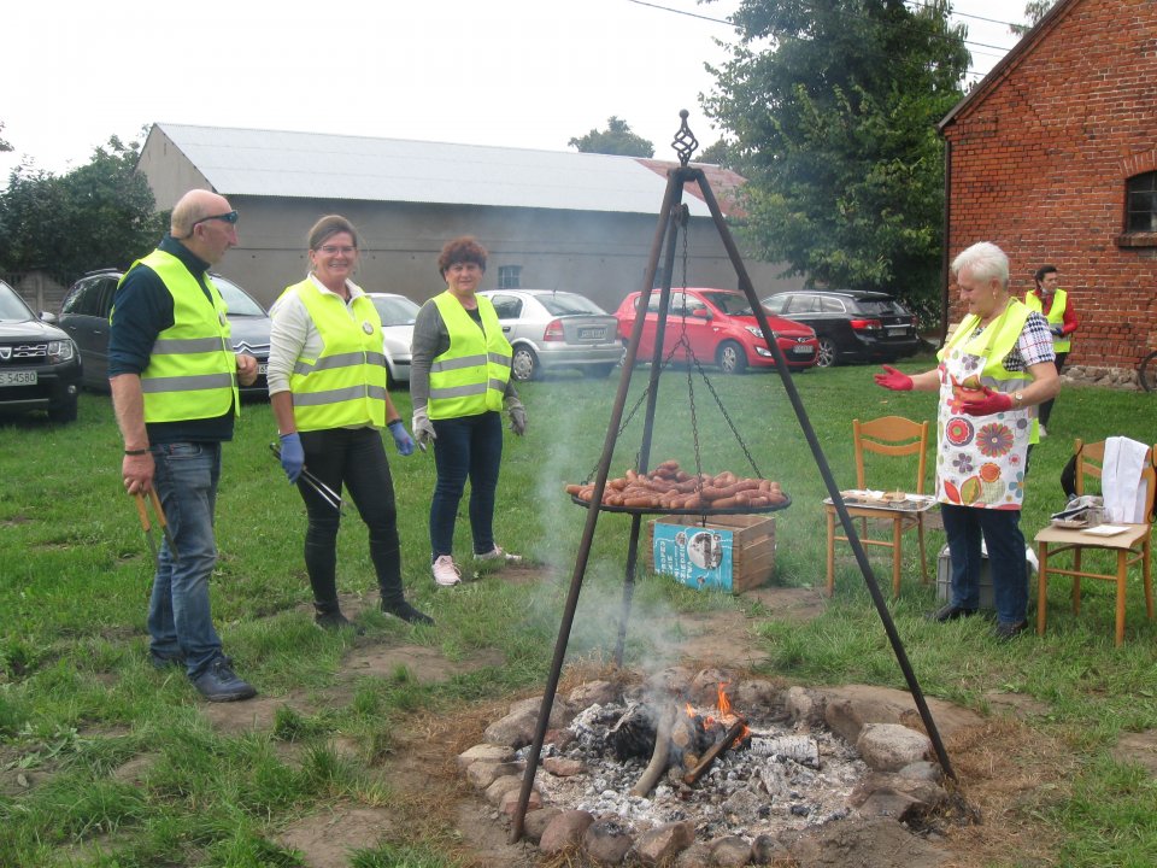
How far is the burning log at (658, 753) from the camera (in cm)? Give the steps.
Edges: (676, 706), (640, 797)
Actual size: about 35.2 cm
Size in the image = sqrt((676 - 640)^2 + (797 - 706)^2) = 98 px
Focal length: about 1060 px
Depth = focal length * actual size / size in the image = 1060 * 35.2 / 98 = 380.7 cm
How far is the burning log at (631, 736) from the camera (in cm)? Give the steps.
Edges: (631, 705), (631, 760)
Actual size: about 20.6 cm
Size in the image = 760 - 705 = 55 px
Depth = focal length * actual size / size in the image = 1060 * 20.6 / 55 = 397.0 cm
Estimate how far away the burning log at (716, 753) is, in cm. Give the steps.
Edges: (745, 719), (684, 783)
Actual size: about 31.8 cm
Size in the image = sqrt((745 - 684)^2 + (783 - 719)^2) = 88 px
Depth = focal length * actual size / size in the image = 1060 * 31.8 / 88 = 383.0 cm
